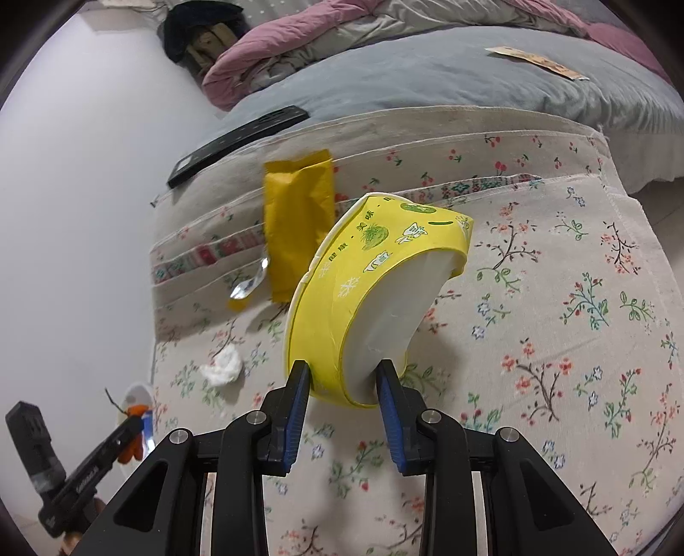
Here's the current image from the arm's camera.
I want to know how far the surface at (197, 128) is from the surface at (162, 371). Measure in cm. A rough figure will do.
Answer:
186 centimeters
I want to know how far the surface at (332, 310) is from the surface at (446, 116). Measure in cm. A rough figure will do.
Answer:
19 centimeters
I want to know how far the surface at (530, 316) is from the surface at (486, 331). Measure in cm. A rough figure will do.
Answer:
4 centimeters
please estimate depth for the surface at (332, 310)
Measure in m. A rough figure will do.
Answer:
0.11 meters
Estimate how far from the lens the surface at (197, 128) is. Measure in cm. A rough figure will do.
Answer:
135 centimeters
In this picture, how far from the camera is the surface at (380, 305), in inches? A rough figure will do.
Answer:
4 inches
